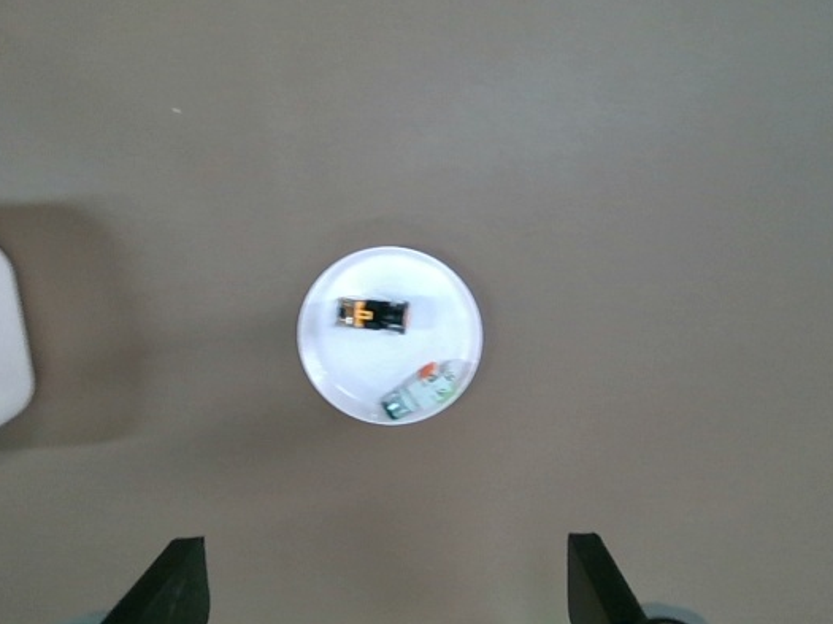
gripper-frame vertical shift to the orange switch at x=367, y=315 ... Up by 1.7 centimetres.
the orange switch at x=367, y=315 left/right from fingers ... Left by 4.3 centimetres.
